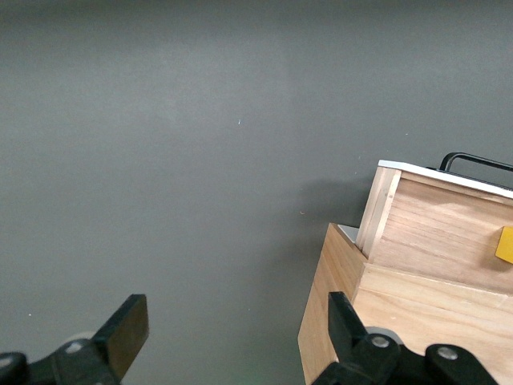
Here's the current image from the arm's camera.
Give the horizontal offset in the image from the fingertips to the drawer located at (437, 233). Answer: Maybe 281 mm right.
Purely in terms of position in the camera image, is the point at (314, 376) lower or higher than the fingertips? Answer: In the camera image, the point at (314, 376) appears lower than the fingertips.
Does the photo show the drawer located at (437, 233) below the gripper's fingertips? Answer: No.
